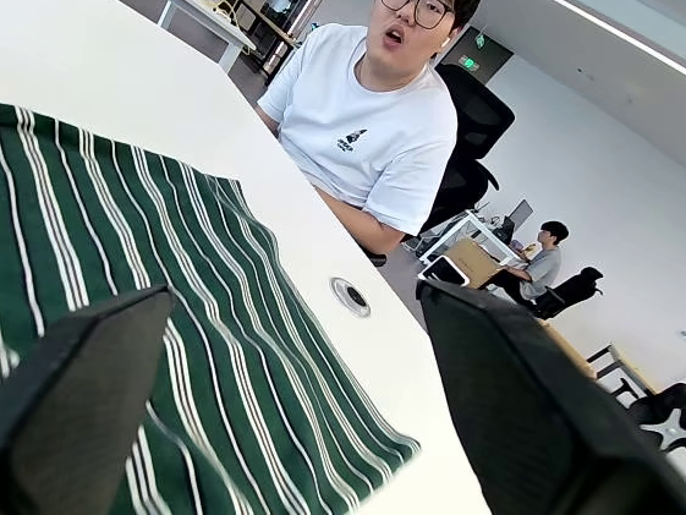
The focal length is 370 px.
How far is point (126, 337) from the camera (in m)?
0.077
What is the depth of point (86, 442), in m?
0.064
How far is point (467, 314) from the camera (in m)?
0.075
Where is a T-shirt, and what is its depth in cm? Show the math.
Location: (373, 148)
Opposite edges: (281, 72), (444, 167)
Size in the image = √((444 − 281)² + (167 − 72)²) = 189 px
Actual size ≈ 45.5 cm
Distance from the camera = focal length × actual size ÷ size in the image = 370 × 45.5 ÷ 189 = 89.1 cm
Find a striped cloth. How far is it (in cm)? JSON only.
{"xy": [51, 218], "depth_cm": 21.2}
